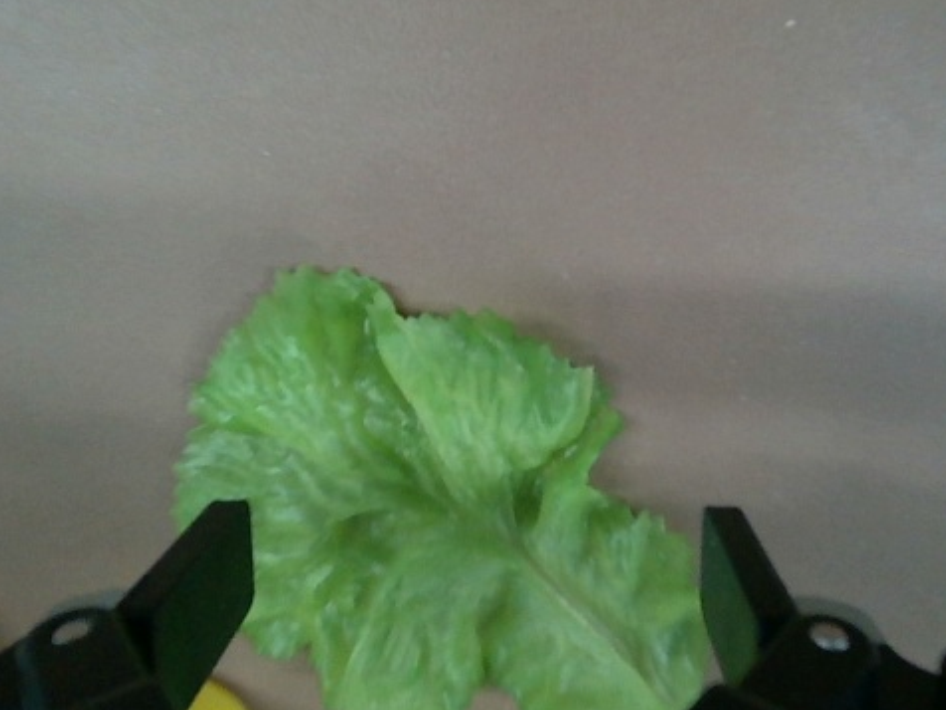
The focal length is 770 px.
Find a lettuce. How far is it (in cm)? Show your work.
Pixel: (442, 553)
Endpoints: (177, 493), (601, 493)
Apparent span = 601 - 177 = 424 px
Real span ≈ 12.3 cm
Depth = focal length * real span / apparent span = 770 * 12.3 / 424 = 22.3 cm
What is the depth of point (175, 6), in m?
0.21
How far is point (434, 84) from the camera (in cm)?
21.6
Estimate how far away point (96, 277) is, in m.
0.22
